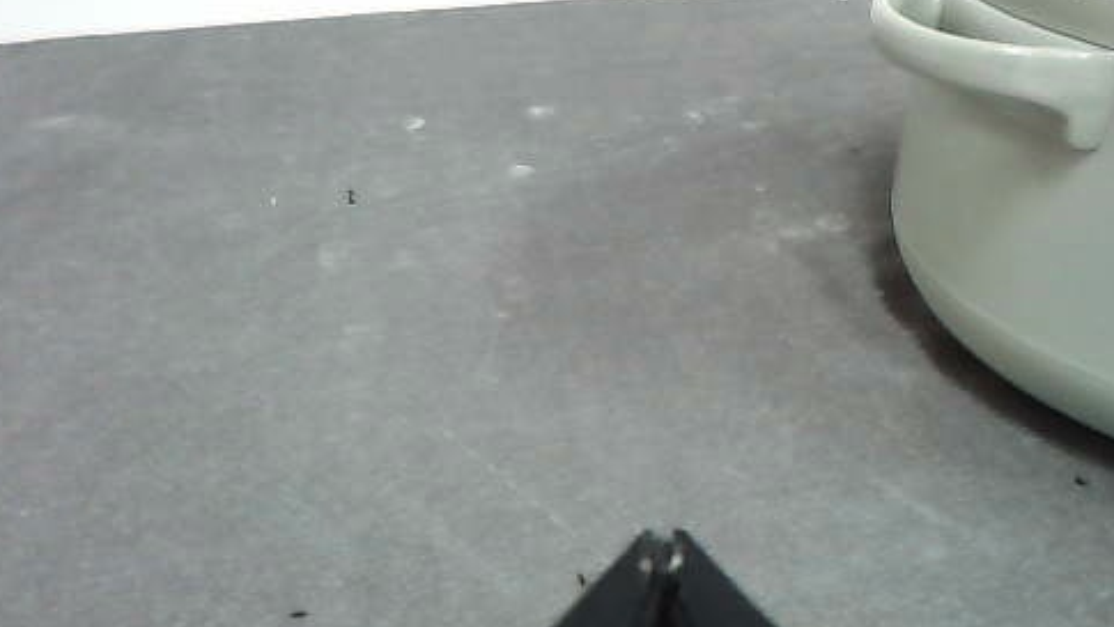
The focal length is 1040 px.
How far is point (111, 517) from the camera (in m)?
0.295
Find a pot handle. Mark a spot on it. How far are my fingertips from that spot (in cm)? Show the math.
Where the fingertips would meet: pixel (661, 565), depth ≈ 13.3 cm
Pot handle: pixel (1000, 51), depth ≈ 24.6 cm
Ahead = object depth - fingertip depth = 24.6 - 13.3 = 11.3 cm
Right of the fingertips ≈ 7.9 cm
Down from the fingertips ≈ -9.8 cm
Total distance = √(ahead² + right² + down²) = √(11.3² + 7.9² + (-9.8)²) = 16.9 cm
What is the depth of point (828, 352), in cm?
35.7
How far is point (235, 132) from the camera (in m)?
0.526
